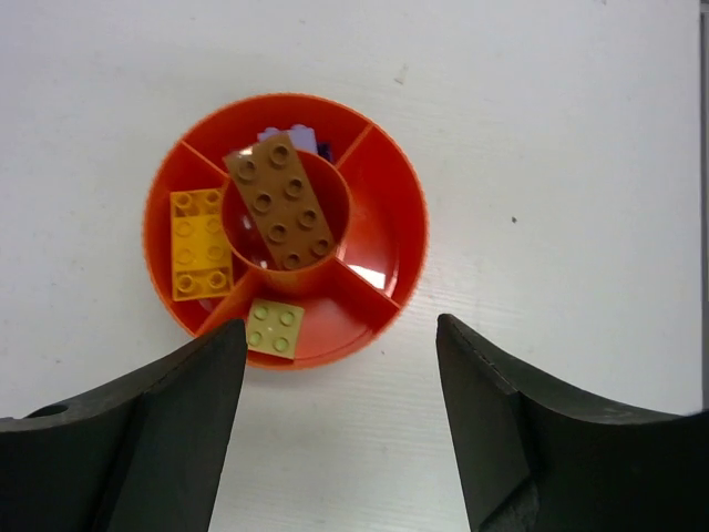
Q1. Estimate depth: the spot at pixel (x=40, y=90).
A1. 0.321 metres

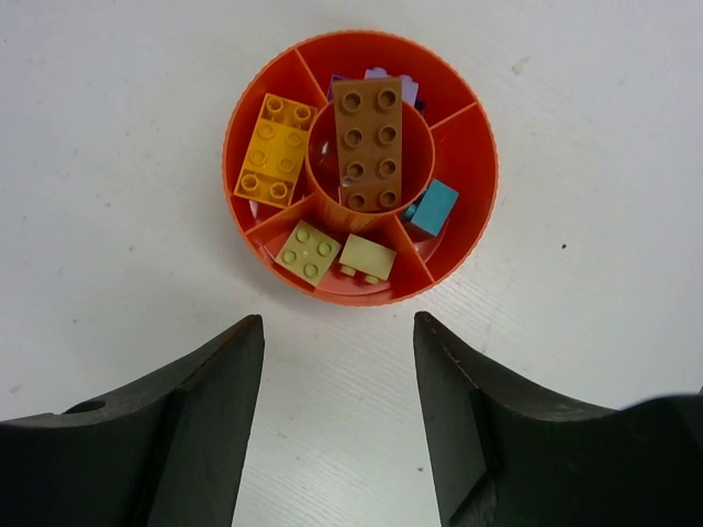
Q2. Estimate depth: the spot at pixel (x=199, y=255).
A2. 0.311 metres

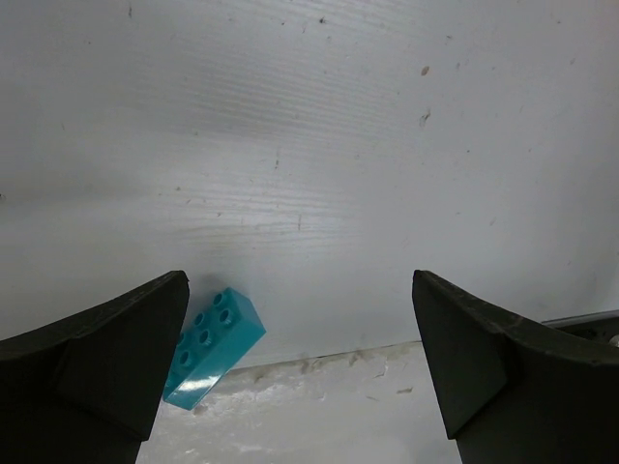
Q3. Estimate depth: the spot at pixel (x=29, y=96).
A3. 0.147 metres

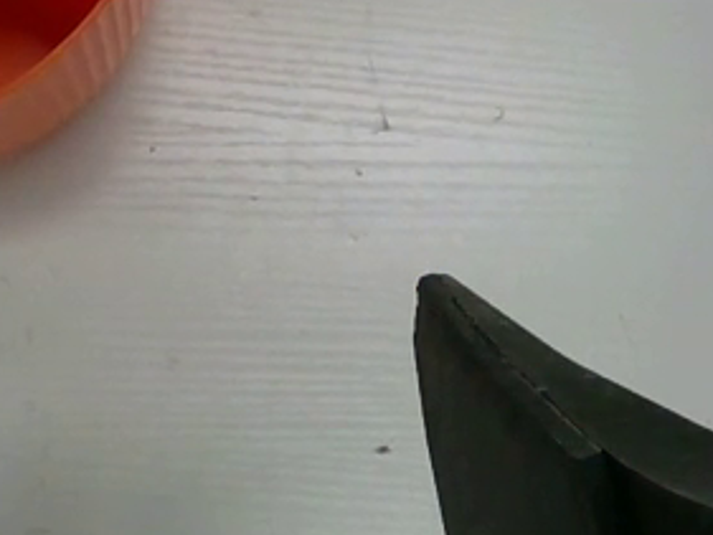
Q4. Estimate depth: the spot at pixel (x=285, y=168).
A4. 0.314 metres

